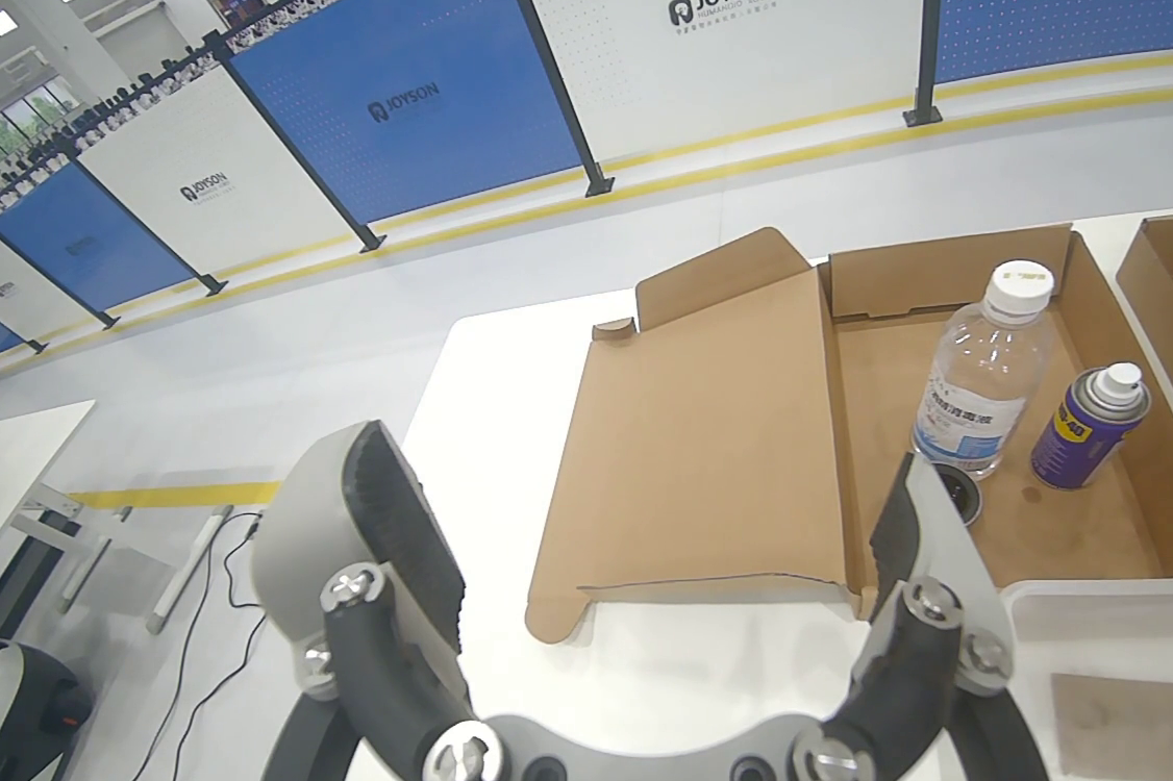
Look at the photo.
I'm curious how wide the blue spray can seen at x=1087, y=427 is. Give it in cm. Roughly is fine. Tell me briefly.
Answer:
The blue spray can seen at x=1087, y=427 measures 4 centimetres across.
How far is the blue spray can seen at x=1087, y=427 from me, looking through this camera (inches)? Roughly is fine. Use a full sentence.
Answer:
The estimated depth of the blue spray can seen at x=1087, y=427 from the camera is 12 inches.
